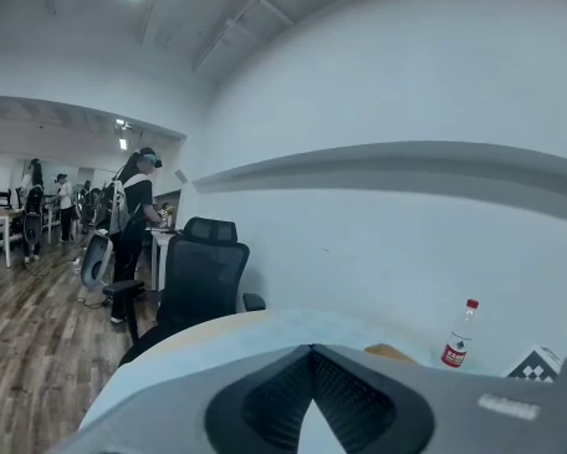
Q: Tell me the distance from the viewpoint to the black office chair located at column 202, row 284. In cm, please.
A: 109.0 cm.
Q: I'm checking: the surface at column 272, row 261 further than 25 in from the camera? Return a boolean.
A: True
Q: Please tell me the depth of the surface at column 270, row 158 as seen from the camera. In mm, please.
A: 1212 mm.
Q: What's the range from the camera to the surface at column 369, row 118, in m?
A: 0.741 m.
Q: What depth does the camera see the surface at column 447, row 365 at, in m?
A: 0.312 m.
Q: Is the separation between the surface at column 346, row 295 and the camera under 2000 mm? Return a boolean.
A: True
